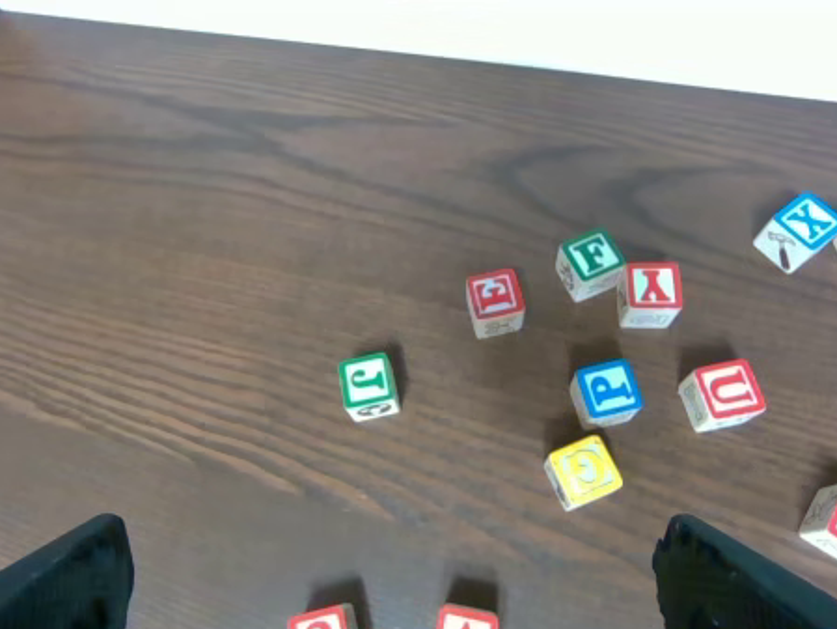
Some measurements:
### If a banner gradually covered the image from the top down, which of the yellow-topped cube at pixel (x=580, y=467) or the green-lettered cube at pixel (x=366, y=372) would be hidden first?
The green-lettered cube.

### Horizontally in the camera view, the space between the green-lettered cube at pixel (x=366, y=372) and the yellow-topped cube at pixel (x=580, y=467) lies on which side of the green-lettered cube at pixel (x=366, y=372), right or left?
Right.

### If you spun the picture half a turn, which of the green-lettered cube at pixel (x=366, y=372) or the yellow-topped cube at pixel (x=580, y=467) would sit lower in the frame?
The green-lettered cube.

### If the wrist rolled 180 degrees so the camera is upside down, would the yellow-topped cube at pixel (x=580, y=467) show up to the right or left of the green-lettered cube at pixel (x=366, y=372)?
Left.

